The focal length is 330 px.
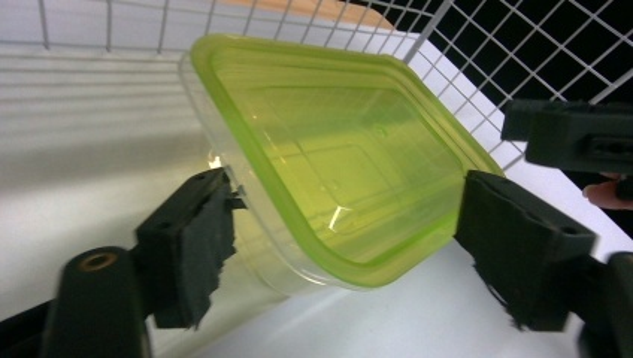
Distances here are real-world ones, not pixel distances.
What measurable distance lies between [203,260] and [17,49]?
15.6 cm

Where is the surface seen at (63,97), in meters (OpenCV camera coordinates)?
(-0.114, -0.037, 0.144)

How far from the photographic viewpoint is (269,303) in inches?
5.22

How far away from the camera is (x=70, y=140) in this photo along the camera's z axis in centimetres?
13.4

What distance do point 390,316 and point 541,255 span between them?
120 millimetres

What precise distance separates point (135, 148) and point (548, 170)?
0.438 meters

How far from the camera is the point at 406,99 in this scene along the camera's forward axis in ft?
0.699

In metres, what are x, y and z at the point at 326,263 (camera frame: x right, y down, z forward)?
(0.003, 0.023, 0.087)

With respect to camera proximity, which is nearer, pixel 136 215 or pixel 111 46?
pixel 136 215

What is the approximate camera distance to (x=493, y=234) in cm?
7.9

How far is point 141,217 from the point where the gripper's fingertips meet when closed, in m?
0.081

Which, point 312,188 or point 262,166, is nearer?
point 262,166

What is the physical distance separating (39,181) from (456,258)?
0.751 ft

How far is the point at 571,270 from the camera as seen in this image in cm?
6.2

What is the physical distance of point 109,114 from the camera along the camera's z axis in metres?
0.150

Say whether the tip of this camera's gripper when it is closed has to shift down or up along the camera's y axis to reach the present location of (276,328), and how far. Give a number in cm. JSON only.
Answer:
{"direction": "down", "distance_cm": 5.7}

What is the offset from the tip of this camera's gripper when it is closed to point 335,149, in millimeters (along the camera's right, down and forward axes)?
(2, -26, 87)

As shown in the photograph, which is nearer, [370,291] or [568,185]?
[370,291]

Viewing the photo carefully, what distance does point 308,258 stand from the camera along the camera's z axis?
86 millimetres

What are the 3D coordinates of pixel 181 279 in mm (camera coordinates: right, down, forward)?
(-27, 20, 65)

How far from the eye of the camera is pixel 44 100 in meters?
0.139

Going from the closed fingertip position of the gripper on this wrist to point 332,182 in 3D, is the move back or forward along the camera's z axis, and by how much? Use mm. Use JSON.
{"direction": "forward", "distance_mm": 72}

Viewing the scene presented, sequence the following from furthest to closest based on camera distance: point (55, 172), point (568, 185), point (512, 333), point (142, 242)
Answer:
point (568, 185) → point (512, 333) → point (55, 172) → point (142, 242)

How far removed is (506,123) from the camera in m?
0.183

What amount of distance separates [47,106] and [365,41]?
307mm

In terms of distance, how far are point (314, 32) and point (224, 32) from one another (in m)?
0.102

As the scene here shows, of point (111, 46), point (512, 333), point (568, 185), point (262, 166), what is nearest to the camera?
point (262, 166)
